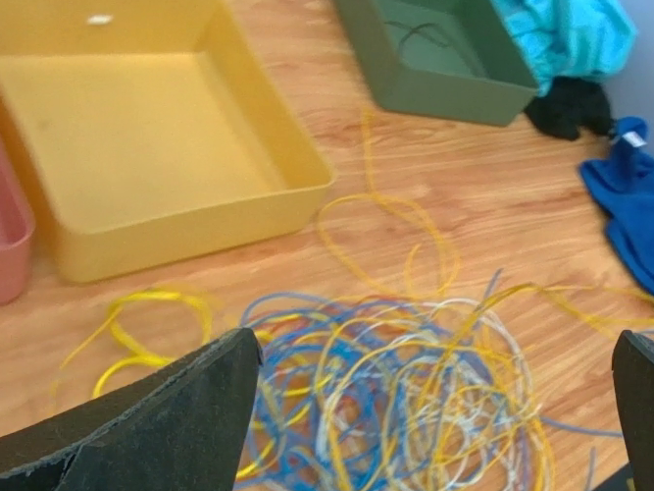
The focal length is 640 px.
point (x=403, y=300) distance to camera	0.497m
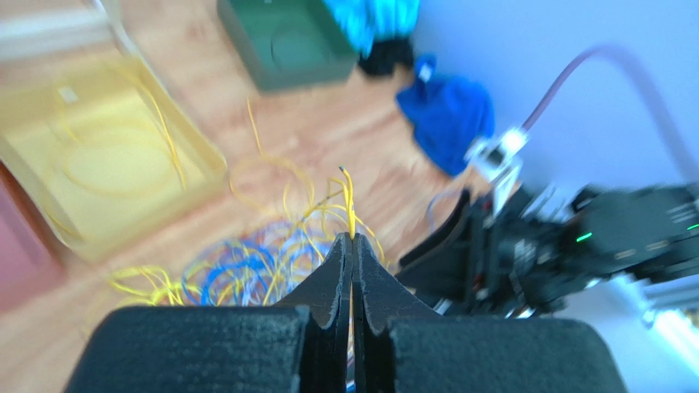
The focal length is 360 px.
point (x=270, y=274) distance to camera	0.441m
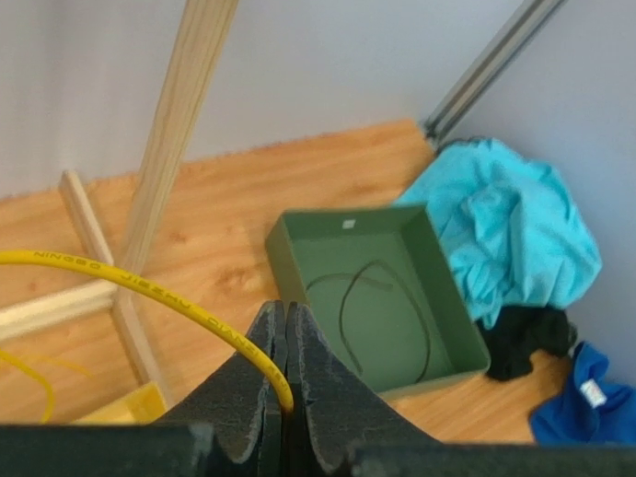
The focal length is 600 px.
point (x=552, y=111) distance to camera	0.753m
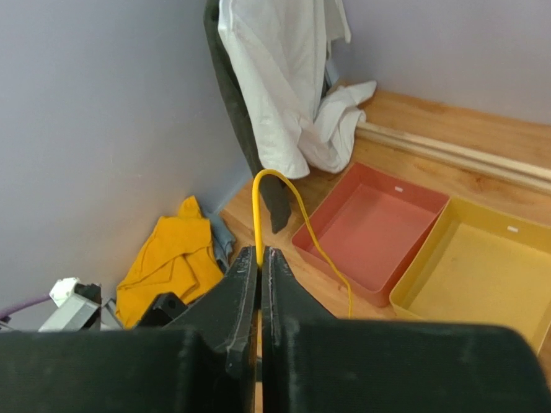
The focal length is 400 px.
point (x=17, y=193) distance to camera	0.648m
